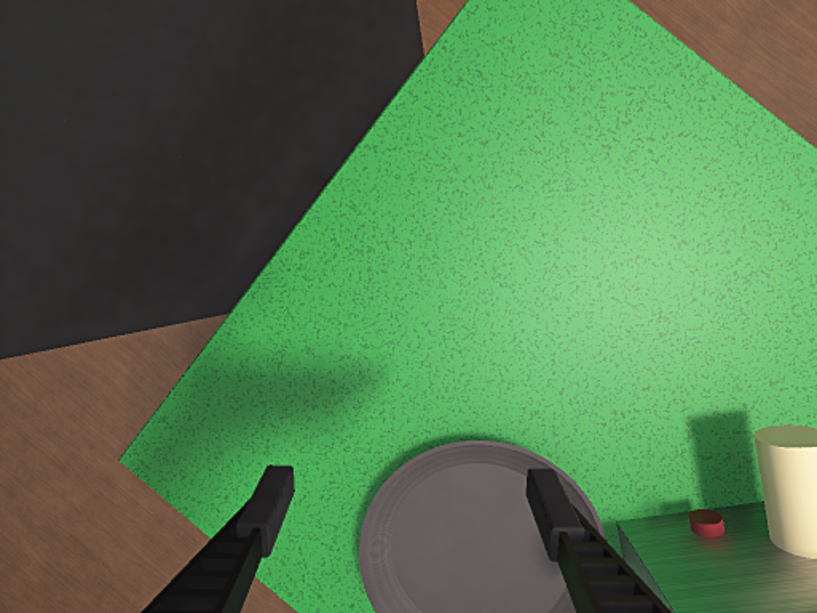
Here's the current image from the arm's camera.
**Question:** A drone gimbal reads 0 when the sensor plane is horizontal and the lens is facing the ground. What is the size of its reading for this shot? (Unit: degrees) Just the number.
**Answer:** 7

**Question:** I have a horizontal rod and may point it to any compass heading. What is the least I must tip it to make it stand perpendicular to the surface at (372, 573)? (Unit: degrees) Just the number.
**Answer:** 55

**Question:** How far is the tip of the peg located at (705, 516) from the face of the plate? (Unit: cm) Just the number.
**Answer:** 0.9

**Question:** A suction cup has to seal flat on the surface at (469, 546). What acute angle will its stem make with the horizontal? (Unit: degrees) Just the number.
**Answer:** 90

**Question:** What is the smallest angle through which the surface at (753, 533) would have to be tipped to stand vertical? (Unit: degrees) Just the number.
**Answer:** 0

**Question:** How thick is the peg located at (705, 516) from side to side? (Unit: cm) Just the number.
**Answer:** 2.1

